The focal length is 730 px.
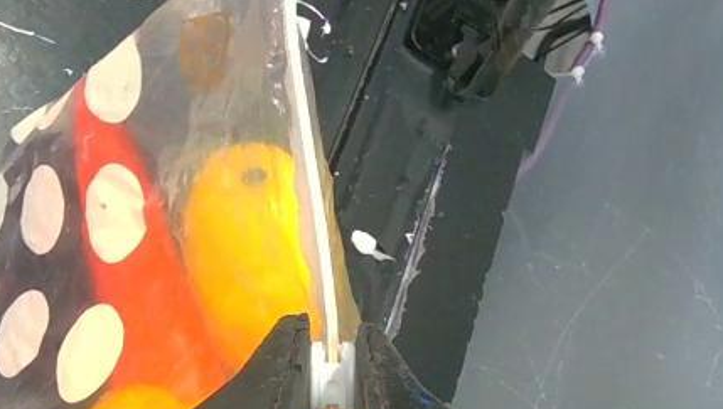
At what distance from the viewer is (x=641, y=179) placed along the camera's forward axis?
0.55 meters

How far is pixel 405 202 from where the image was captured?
1.440ft

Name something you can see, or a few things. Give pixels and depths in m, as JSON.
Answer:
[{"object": "zipper", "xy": [304, 130], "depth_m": 0.144}]

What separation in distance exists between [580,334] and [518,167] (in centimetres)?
11.8

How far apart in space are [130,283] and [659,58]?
50.9cm

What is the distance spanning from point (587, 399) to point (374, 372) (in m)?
0.41

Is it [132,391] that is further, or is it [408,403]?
[132,391]

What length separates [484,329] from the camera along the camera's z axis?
17.53 inches

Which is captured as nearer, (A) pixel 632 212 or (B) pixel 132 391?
(B) pixel 132 391

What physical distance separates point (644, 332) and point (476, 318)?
150 millimetres

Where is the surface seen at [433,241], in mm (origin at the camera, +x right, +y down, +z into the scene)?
(44, 23, 441)

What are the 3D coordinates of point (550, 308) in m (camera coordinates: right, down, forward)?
(0.123, 0.068, 0.475)

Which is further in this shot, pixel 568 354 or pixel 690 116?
pixel 690 116

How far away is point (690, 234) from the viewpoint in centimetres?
56.2

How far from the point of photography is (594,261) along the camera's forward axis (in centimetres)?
50.5

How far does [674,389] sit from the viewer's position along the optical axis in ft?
1.70

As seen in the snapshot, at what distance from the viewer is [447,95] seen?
470mm

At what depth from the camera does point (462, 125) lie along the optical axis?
472 millimetres
